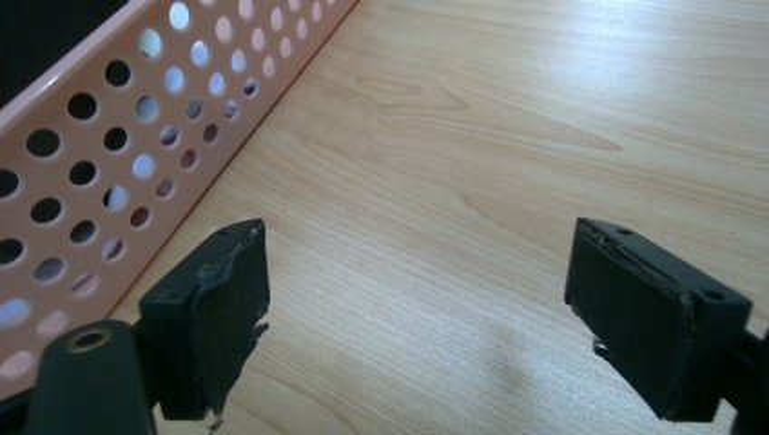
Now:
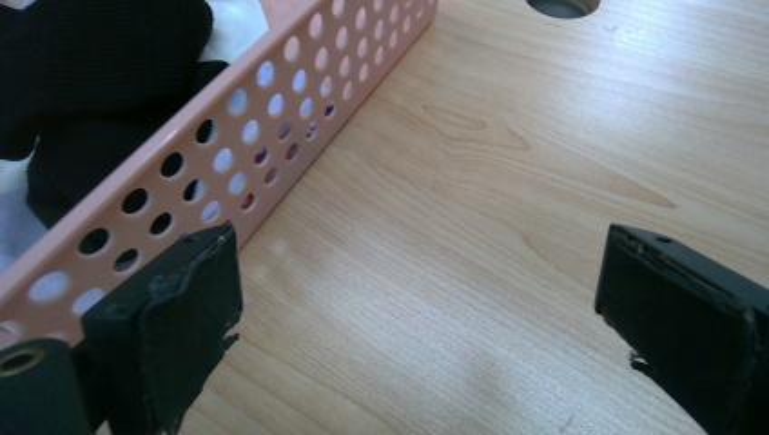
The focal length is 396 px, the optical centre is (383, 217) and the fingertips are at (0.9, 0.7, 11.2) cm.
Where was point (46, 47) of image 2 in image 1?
out of view
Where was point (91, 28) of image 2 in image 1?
out of view
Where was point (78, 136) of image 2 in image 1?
out of view
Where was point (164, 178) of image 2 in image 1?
[36, 158]
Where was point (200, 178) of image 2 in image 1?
[89, 159]
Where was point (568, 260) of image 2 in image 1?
[510, 214]
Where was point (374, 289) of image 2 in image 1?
[307, 266]
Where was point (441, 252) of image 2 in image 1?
[376, 221]
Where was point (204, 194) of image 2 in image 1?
[99, 178]
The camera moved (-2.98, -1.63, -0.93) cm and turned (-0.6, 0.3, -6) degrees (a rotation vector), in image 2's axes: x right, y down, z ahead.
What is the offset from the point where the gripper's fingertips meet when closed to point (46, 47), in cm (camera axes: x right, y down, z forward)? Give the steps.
In image 1: out of view, so can't triangulate
Estimated depth ≈ 17.1 cm
Right of the camera ≈ -14.7 cm
Down from the camera ≈ -7.4 cm
Offset = (right, down, depth) − fingertips = (-14.7, -7.4, 17.1) − (0.9, 0.7, 11.2) = (-15.6, -8.1, 5.9) cm
Between the fingers? no
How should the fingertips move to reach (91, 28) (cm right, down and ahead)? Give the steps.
In image 1: out of view, so can't triangulate
Estimated depth ≈ 18.3 cm
Right of the camera ≈ -13.7 cm
Down from the camera ≈ -8.9 cm
Offset = (right, down, depth) − fingertips = (-13.7, -8.9, 18.3) − (0.9, 0.7, 11.2) = (-14.6, -9.6, 7.1) cm
Between the fingers? no
